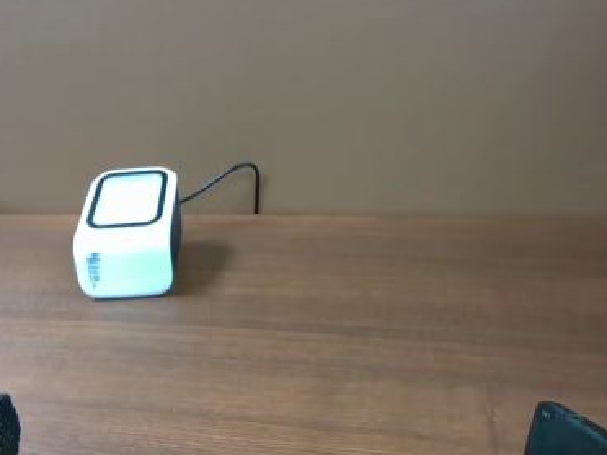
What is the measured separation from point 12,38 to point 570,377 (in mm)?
645

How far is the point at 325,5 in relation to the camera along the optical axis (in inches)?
21.11

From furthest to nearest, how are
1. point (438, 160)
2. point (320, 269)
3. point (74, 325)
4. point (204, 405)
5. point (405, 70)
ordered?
point (438, 160) > point (405, 70) > point (320, 269) > point (74, 325) > point (204, 405)

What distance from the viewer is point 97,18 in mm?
566

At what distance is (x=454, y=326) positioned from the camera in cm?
43.0

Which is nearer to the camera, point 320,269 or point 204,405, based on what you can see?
point 204,405

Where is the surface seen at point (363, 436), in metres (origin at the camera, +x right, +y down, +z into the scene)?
(0.037, 0.130, 0.330)

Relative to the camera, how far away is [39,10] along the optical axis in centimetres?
56.8

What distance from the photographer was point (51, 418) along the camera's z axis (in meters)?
0.349

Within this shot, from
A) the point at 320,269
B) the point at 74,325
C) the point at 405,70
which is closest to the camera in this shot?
the point at 74,325

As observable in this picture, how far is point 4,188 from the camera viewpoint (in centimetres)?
67.8

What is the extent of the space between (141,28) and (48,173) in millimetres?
231

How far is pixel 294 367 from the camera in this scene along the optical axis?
39.1 centimetres

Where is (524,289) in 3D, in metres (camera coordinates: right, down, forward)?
(0.194, 0.055, 0.476)

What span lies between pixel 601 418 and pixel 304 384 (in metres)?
0.189

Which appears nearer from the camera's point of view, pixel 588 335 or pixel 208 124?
pixel 588 335

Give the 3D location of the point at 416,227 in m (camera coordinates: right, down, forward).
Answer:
(0.125, 0.000, 0.597)

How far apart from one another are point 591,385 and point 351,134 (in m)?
0.341

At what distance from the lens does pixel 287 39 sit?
555mm

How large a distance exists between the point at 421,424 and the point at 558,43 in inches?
15.76

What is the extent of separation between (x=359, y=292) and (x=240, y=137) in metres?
0.242

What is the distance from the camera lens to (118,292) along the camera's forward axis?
0.478 m

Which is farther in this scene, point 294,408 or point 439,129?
point 439,129
